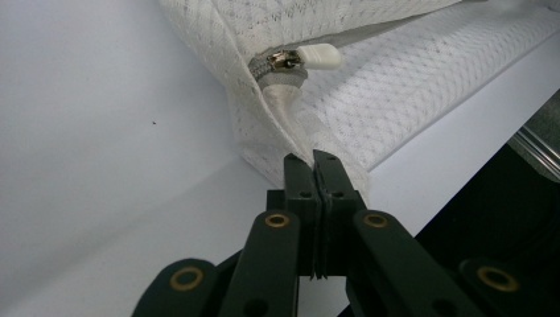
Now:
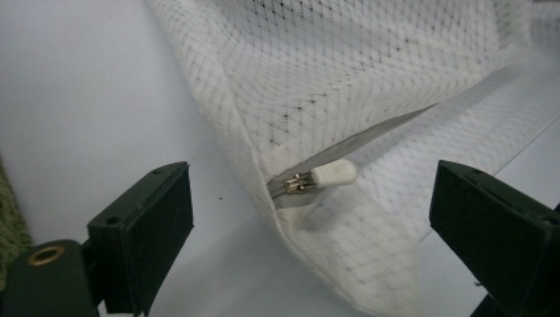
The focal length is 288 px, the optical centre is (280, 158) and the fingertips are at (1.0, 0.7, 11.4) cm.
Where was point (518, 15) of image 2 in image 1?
out of view
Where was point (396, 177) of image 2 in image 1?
[349, 110]
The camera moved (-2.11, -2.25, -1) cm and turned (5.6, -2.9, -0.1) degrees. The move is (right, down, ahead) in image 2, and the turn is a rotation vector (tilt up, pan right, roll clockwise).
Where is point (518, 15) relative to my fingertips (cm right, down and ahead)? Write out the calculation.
Match in image 1: out of view, so can't triangulate
Depth ≈ 22.9 cm
Right of the camera ≈ 19.1 cm
Down from the camera ≈ -11.6 cm
Offset = (right, down, depth) - fingertips = (19.1, -11.6, 22.9) - (1.0, 0.7, 11.4) = (18.1, -12.3, 11.5) cm
Between the fingers? no
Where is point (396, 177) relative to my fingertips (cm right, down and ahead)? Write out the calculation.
Match in image 1: (349, 110)
Lens distortion: small
With the camera's turn undone = (349, 110) rotated by (-5.6, 2.9, 0.1) degrees = (364, 138)
Disparity in y = 138 - 177 = -39 px
Pixels from centre = 138 - 158 = -20 px
Depth = (focal length · move down - pixels from centre · move ahead) / disparity = (288 · (-2.25) - (-20) · (-1)) / (-39) = (-648 - 20) / (-39) = -668 / (-39) = 17.1 cm
Right of the camera = (x - centre x) · depth / focal length = (396 - 280) · 17.1 / 288 = 6.9 cm
Down from the camera = (y - centre y) · depth / focal length = (177 - 158) · 17.1 / 288 = 1.1 cm
Offset = (right, down, depth) - fingertips = (6.9, 1.1, 17.1) - (1.0, 0.7, 11.4) = (5.9, 0.4, 5.7) cm
Between the fingers? no
